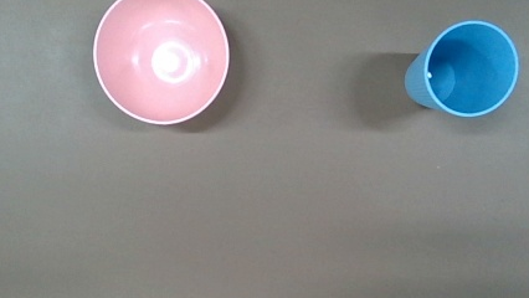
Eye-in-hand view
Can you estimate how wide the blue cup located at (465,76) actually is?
89 mm, roughly.

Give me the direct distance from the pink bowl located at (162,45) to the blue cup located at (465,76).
Straight line: 325 mm.

